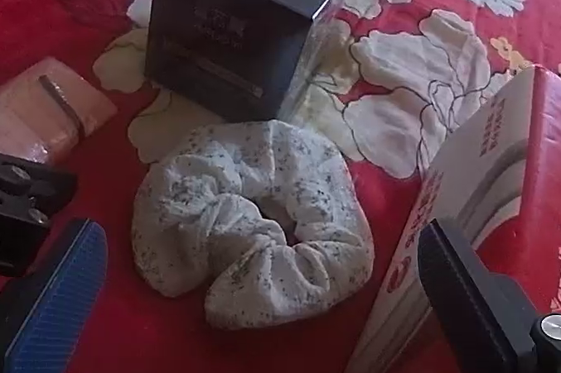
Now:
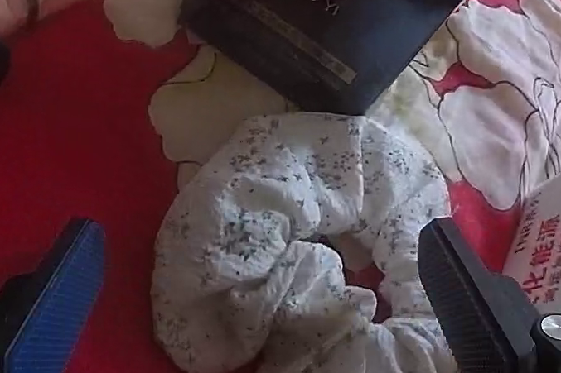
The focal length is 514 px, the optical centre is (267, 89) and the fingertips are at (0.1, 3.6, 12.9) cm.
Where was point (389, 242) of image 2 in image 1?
[296, 197]
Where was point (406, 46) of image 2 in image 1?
[290, 68]
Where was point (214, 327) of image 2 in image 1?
[174, 258]
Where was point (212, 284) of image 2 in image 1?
[166, 220]
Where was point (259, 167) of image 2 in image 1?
[196, 151]
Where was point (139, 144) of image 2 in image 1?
[122, 156]
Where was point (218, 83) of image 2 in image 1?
[174, 111]
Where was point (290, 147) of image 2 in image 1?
[220, 141]
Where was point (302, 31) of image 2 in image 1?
[227, 69]
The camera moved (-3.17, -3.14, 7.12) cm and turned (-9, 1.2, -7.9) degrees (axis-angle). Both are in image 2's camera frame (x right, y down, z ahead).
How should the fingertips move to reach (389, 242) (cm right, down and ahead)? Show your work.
Same point in image 1: (296, 197)
Lens distortion: small
With the camera's turn undone = (296, 197) rotated by (9, -1.2, 7.9) degrees = (275, 117)
Shift in y = 117 − 242 = -125 px
Pixels from centre = 117 − 89 = 28 px
Depth = (focal length × move down − pixels from centre × move ahead) / shift = (514 × (-3.14) − 28 × 7.12) / (-125) = (-1613.96 − 199.36) / (-125) = -1813.32 / (-125) = 14.5 cm
Right of the camera ≈ 3.7 cm
Down from the camera ≈ 4.6 cm
Offset = (right, down, depth) − fingertips = (3.7, 4.6, 14.5) − (0.1, 3.6, 12.9) = (3.6, 1.0, 1.6) cm
Would closing now pinch that exact spot? maybe
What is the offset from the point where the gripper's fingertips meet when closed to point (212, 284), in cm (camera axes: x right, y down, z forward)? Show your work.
Same point in image 1: (166, 220)
Lens distortion: small
With the camera's turn undone = (166, 220) rotated by (9, -1.2, 7.9) degrees = (146, 122)
Shift in y = 122 − 284 = -162 px
Pixels from centre = 122 − 89 = 33 px
Depth = (focal length × move down − pixels from centre × move ahead) / shift = (514 × (-3.14) − 33 × 7.12) / (-162) = (-1613.96 − 234.96) / (-162) = -1848.92 / (-162) = 11.4 cm
Right of the camera ≈ -1.3 cm
Down from the camera ≈ 4.6 cm
Offset = (right, down, depth) − fingertips = (-1.3, 4.6, 11.4) − (0.1, 3.6, 12.9) = (-1.4, 1.0, -1.5) cm
Would closing now pinch that exact spot? yes
